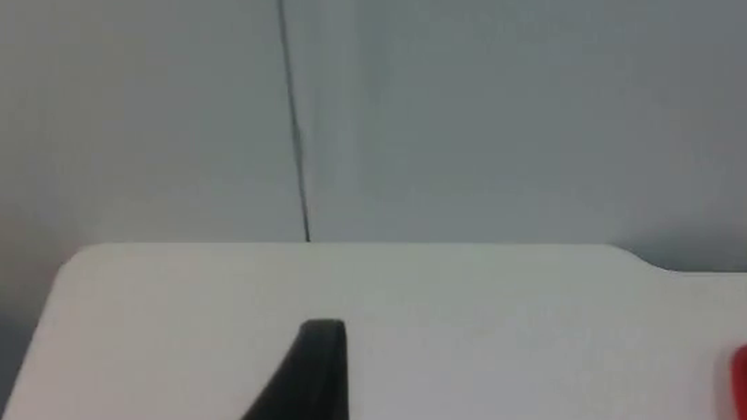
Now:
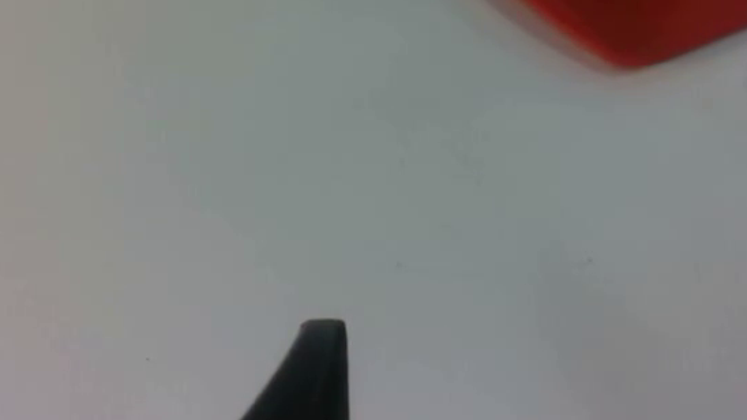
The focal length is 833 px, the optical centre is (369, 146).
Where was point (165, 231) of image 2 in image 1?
out of view
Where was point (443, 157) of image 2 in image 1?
out of view
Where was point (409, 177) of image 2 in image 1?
out of view
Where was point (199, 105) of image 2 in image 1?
out of view
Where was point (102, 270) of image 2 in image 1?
out of view
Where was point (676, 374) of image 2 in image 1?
out of view
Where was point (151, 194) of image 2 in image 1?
out of view
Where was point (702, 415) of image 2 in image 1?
out of view
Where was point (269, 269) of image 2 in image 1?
out of view
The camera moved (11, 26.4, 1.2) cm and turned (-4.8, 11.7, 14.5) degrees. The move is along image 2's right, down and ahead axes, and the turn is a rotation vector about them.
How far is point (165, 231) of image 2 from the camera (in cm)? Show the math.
Same point in image 1: out of view, so can't triangulate
Depth ≈ 47.7 cm
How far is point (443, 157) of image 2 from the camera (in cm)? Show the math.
Same point in image 1: out of view, so can't triangulate
Depth ≈ 50.1 cm
